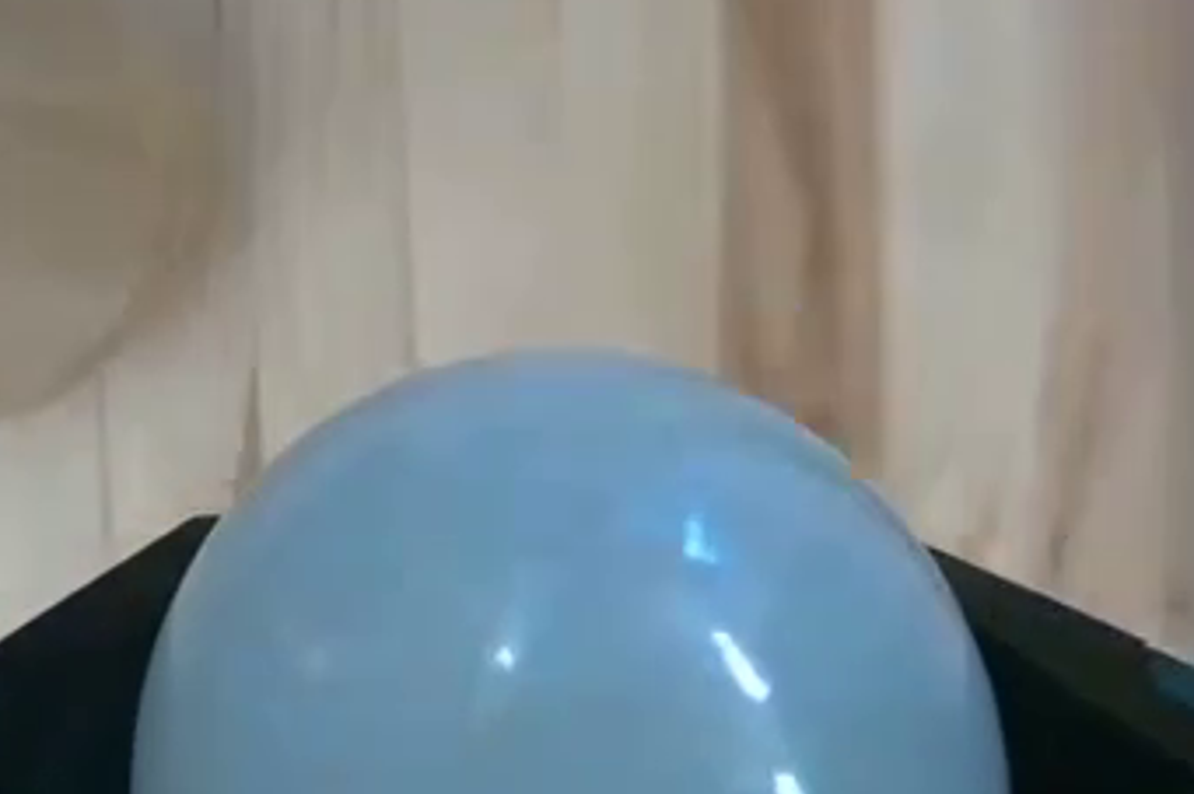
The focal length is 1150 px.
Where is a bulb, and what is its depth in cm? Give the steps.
Location: (572, 753)
Edges: (148, 682), (985, 682)
Size in the image = 985 - 148 = 837 px
True size ≈ 5.7 cm
Distance from the camera = focal length · true size / size in the image = 1150 · 5.7 / 837 = 7.8 cm
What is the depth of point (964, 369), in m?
0.343
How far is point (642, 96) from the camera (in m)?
0.336
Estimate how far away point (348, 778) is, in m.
0.074
